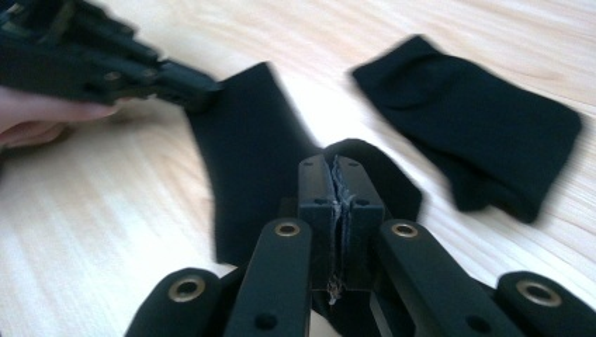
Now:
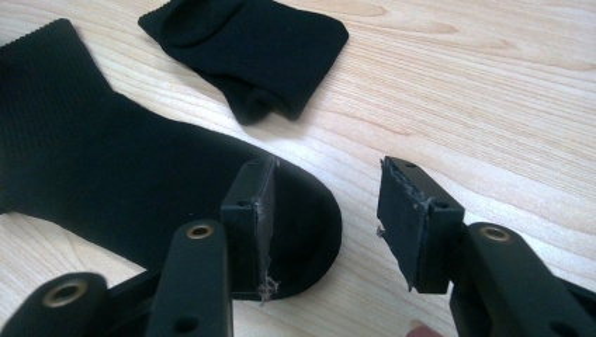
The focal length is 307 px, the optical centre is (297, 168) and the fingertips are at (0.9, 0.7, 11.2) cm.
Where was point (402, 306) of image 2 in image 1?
out of view
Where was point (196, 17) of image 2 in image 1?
[412, 79]
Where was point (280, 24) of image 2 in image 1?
[509, 106]
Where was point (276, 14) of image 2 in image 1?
[502, 92]
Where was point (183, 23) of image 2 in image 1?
[395, 82]
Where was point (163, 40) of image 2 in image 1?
[376, 96]
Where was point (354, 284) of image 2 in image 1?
out of view
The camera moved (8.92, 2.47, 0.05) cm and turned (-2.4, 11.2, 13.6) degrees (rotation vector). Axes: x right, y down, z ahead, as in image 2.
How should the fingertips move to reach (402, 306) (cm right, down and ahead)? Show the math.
Same point in image 1: out of view, so can't triangulate
Estimated depth ~ 13.5 cm
Right of the camera ~ 4.7 cm
Down from the camera ~ 6.2 cm
Offset = (right, down, depth) - fingertips = (4.7, 6.2, 13.5) - (0.9, 0.7, 11.2) = (3.8, 5.5, 2.3) cm
Between the fingers? no
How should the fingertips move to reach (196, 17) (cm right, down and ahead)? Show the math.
Same point in image 1: (412, 79)
Lens distortion: small
Without the rotation = (412, 79) rotated by (2.4, -11.2, -13.6) degrees = (325, 52)
Disparity in x = 325 - 196 = 129 px
Pixels from centre = 325 - 297 = 28 px
Depth = (focal length * move right - pixels from centre * move ahead) / disparity = (307 * 8.92 - 28 * 0.05) / 129 = (2738.44 - 1.4) / 129 = 2737.04 / 129 = 21.2 cm
Right of the camera = (x - centre x) * depth / focal length = (196 - 297) * 21.2 / 307 = -7.0 cm
Down from the camera = (y - centre y) * depth / focal length = (17 - 168) * 21.2 / 307 = -10.4 cm
Offset = (right, down, depth) - fingertips = (-7.0, -10.4, 21.2) - (0.9, 0.7, 11.2) = (-7.9, -11.1, 10.0) cm
Between the fingers? no
